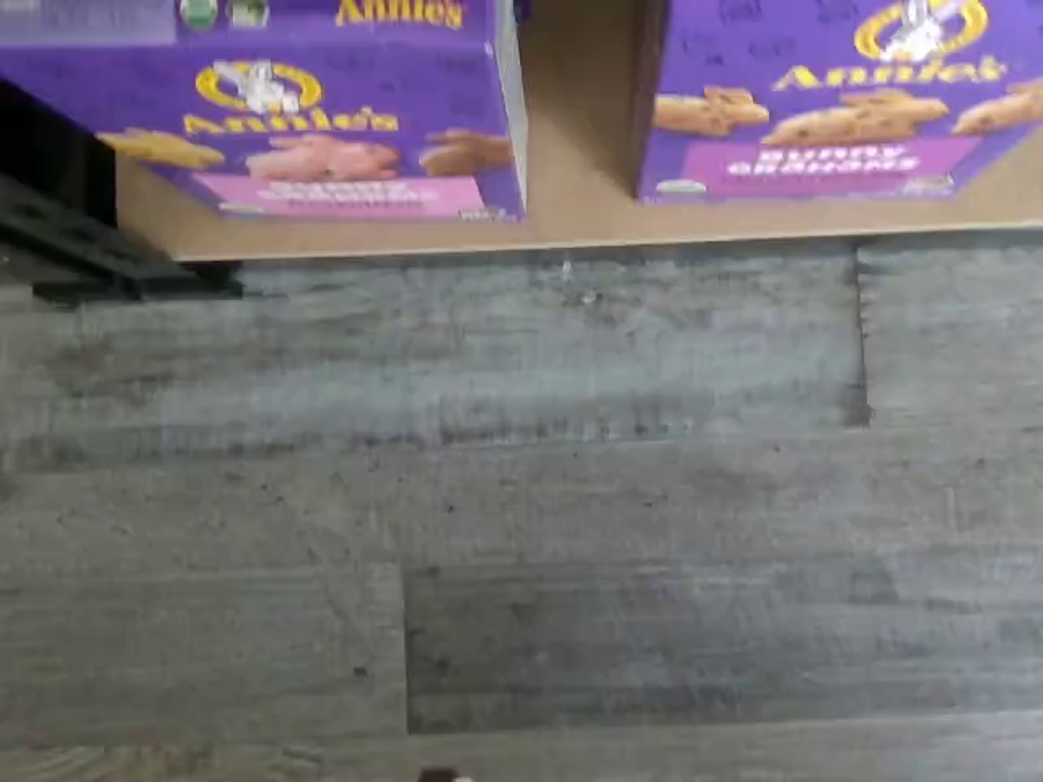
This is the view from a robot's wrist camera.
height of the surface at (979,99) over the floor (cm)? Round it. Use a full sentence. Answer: Measured up from the floor, the surface at (979,99) is at 19 centimetres.
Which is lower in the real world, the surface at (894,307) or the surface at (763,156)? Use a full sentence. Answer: Of the surface at (894,307) and the surface at (763,156), the surface at (894,307) is lower.
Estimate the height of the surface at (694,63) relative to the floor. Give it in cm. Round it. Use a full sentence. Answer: Relative to the floor, the height of the surface at (694,63) is 22 centimetres.
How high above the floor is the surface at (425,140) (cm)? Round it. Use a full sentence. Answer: Measured up from the floor, the surface at (425,140) is at 20 centimetres.
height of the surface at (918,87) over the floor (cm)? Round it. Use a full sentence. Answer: Measured up from the floor, the surface at (918,87) is at 20 centimetres.
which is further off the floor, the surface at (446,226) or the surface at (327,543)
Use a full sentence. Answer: The one that's higher is the surface at (446,226).
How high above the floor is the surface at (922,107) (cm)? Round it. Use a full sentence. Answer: Measured up from the floor, the surface at (922,107) is at 18 centimetres.
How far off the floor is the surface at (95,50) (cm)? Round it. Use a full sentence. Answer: Measured up from the floor, the surface at (95,50) is at 27 centimetres.
